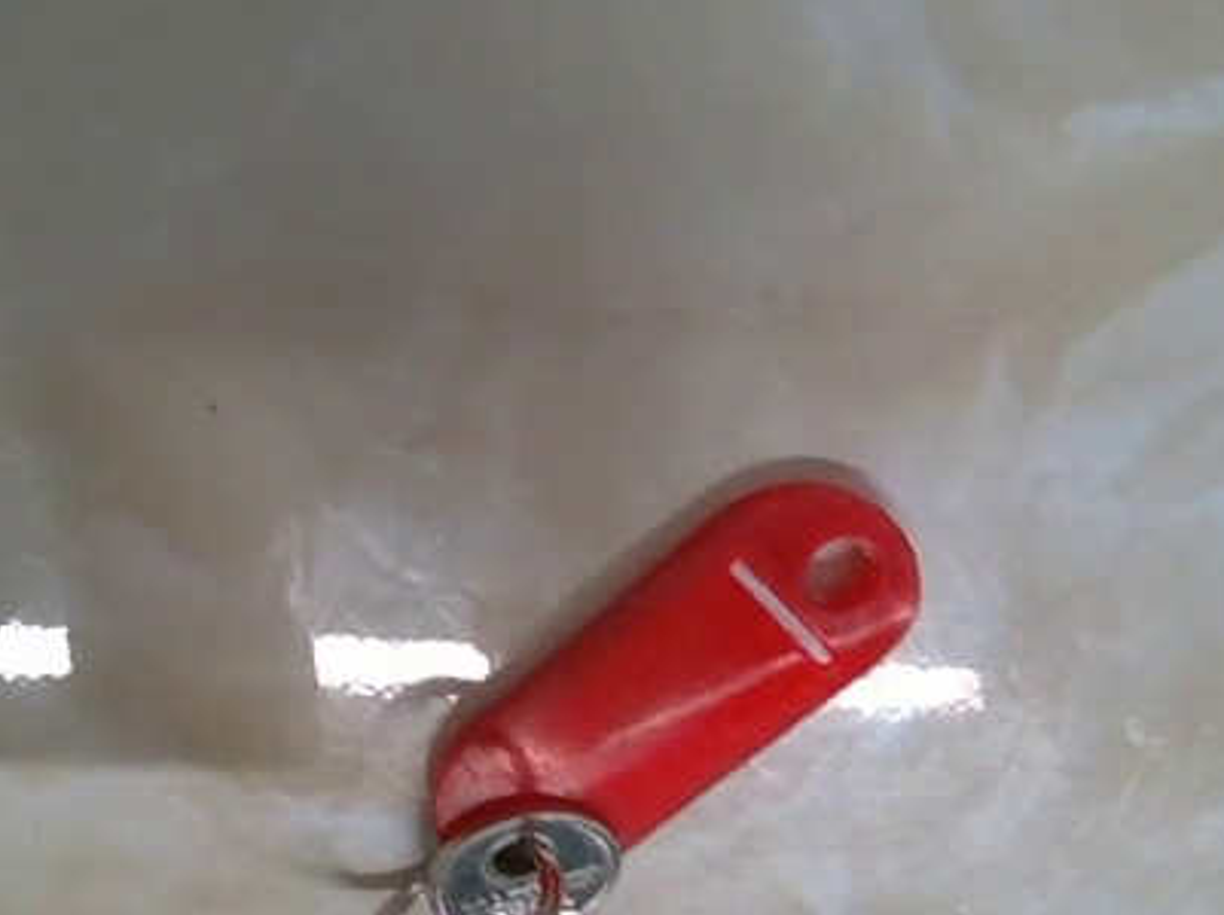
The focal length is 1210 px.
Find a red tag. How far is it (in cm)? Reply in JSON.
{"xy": [785, 599], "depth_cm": 10.1}
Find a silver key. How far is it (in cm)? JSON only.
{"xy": [486, 889], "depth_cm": 11.2}
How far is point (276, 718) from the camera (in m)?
0.103
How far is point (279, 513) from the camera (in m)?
0.094
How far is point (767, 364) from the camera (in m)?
0.093
